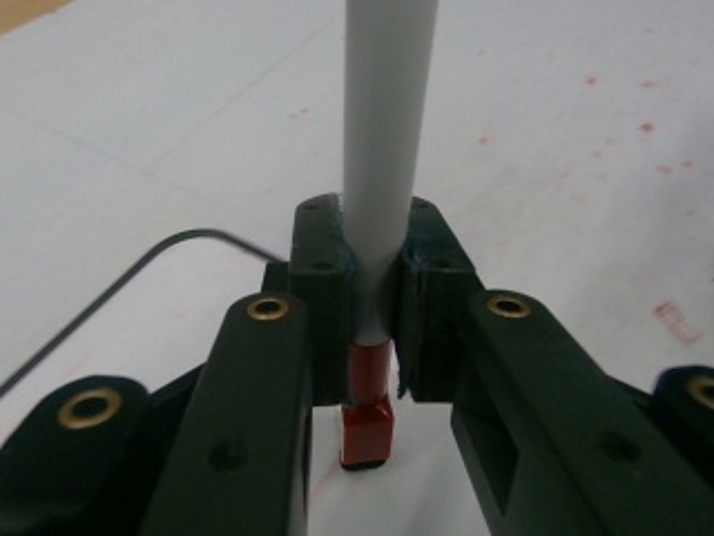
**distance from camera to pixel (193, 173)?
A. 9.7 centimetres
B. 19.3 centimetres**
B

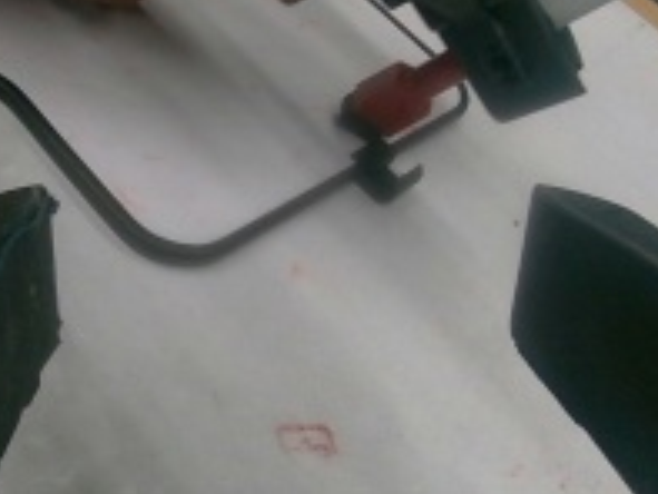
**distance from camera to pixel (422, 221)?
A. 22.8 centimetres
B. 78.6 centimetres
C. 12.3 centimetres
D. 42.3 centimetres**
A

